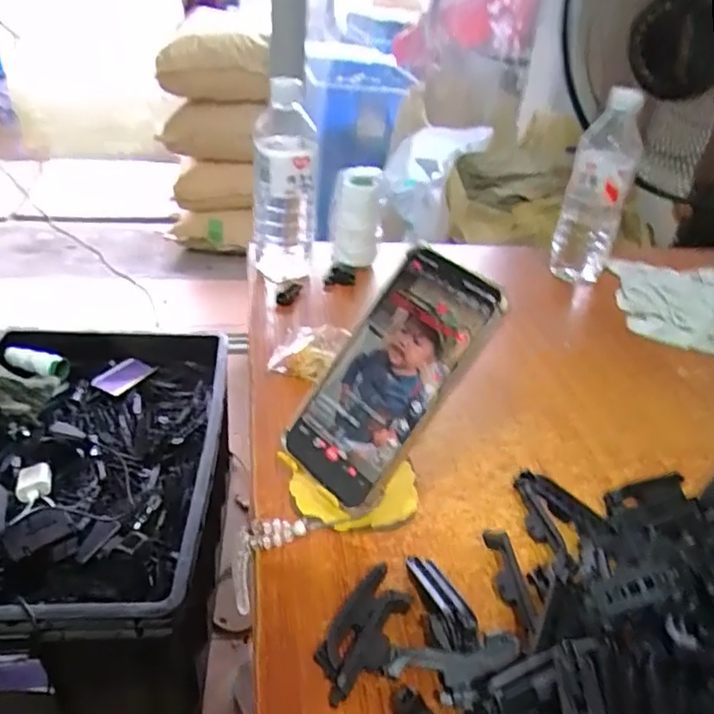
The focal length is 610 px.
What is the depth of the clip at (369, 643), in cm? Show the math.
Edge pixels: (406, 592), (332, 707)
Physical size across the view ~ 7.6 cm
Size in the image = sqrt((406 - 332)**2 + (707 - 592)**2) = 137 px
Distance from the camera = focal length * physical size / size in the image = 610 * 7.6 / 137 = 33.8 cm
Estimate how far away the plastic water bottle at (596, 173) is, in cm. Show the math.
Edge pixels: (628, 87), (572, 282)
Physical size across the view ~ 25.1 cm
Size in the image = sqrt((628 - 572)**2 + (282 - 87)**2) = 203 px
Distance from the camera = focal length * physical size / size in the image = 610 * 25.1 / 203 = 75.4 cm
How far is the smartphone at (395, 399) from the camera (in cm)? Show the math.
Edge pixels: (466, 267), (318, 483)
Physical size across the view ~ 16.9 cm
Size in the image = sqrt((466 - 318)**2 + (483 - 267)**2) = 262 px
Distance from the camera = focal length * physical size / size in the image = 610 * 16.9 / 262 = 39.3 cm
